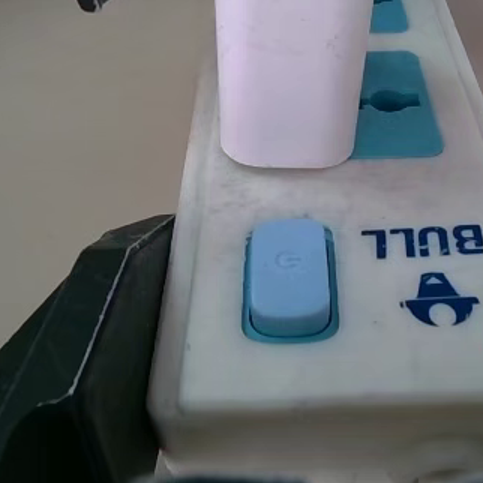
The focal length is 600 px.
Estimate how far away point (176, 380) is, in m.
0.07
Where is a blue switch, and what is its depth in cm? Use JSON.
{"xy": [288, 276], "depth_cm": 8.0}
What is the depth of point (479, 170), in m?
0.10
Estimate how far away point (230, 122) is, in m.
0.09
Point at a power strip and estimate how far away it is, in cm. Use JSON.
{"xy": [449, 371], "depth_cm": 7.3}
